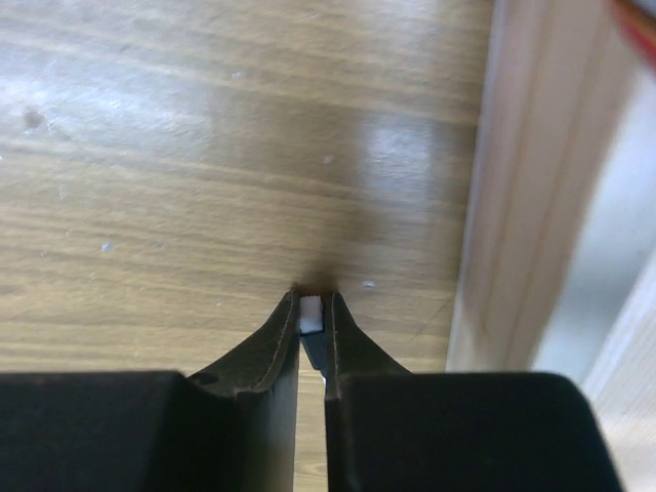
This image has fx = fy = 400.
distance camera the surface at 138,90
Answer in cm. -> 10.2
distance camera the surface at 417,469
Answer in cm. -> 2.9
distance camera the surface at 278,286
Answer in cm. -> 14.8
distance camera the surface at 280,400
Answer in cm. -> 8.2
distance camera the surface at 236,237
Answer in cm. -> 13.3
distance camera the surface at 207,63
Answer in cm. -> 9.9
